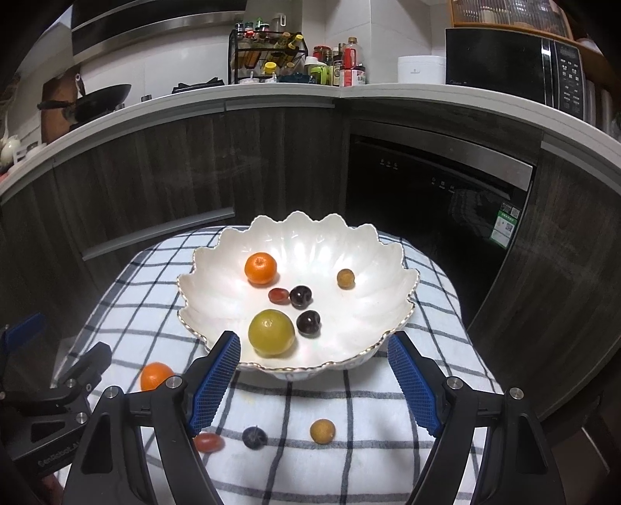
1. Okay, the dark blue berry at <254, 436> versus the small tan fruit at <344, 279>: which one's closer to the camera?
the dark blue berry
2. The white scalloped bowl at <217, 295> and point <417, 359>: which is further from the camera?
the white scalloped bowl at <217, 295>
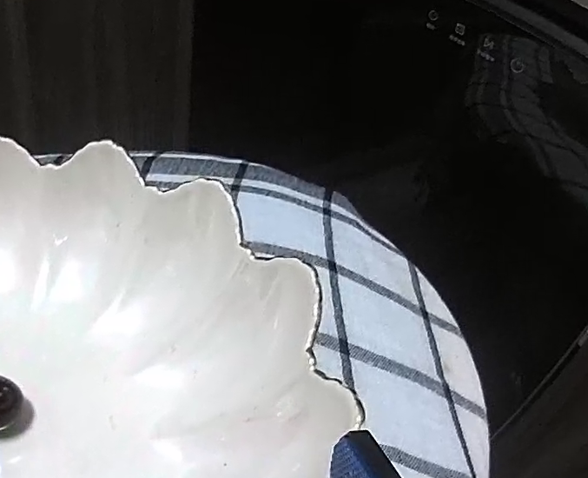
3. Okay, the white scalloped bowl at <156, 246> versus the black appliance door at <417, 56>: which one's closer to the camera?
the white scalloped bowl
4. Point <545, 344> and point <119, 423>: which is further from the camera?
point <545, 344>
